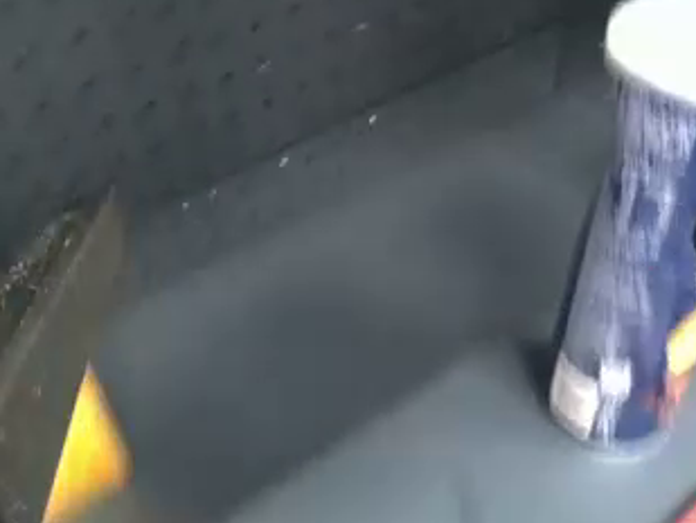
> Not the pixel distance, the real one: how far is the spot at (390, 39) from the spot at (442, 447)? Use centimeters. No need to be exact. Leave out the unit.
26
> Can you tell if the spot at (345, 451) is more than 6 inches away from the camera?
Yep.
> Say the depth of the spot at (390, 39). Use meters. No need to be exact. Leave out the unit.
0.47
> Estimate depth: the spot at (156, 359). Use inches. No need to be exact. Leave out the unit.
15
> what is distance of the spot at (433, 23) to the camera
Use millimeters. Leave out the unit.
486
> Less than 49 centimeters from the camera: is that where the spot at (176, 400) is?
Yep.
